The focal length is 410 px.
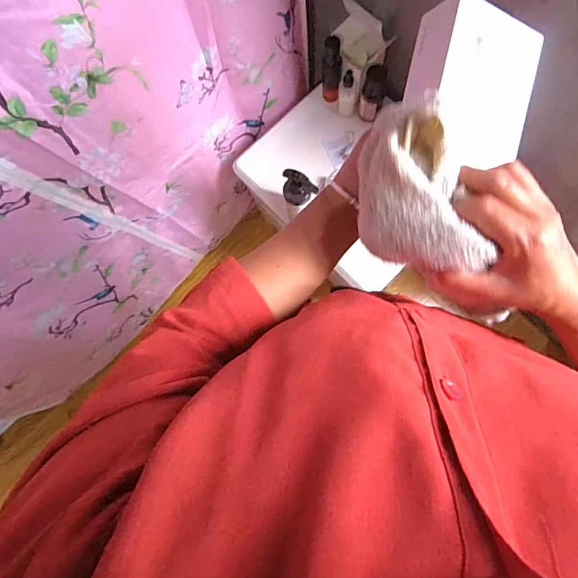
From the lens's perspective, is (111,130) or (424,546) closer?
(424,546)

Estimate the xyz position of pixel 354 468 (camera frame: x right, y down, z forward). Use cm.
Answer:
(2.7, 7.2, 17.1)

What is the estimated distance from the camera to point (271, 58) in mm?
801

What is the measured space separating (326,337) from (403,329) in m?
0.054

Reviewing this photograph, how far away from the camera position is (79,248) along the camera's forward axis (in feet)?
2.697

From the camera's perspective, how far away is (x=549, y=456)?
0.200m

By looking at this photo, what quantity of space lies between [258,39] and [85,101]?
0.347 meters

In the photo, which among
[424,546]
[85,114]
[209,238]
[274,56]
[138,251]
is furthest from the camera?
[209,238]

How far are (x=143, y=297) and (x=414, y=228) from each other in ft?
3.459

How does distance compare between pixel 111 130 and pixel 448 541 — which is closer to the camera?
pixel 448 541

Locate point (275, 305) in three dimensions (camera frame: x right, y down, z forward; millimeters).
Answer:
(-10, 13, 350)

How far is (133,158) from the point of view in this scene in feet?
2.392

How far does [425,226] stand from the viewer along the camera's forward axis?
272mm

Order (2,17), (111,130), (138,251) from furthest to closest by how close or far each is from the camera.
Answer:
(138,251) → (111,130) → (2,17)

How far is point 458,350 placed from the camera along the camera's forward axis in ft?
0.844

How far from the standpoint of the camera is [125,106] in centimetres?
63.5

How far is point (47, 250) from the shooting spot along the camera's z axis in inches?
30.50

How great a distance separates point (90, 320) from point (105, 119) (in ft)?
1.804

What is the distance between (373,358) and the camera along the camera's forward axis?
229 millimetres

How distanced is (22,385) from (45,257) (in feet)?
1.133

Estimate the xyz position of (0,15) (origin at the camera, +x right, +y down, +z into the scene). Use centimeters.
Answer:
(-29.8, -28.4, 42.0)

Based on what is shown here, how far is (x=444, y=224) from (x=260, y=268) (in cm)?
15.5

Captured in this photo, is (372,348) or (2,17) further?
(2,17)
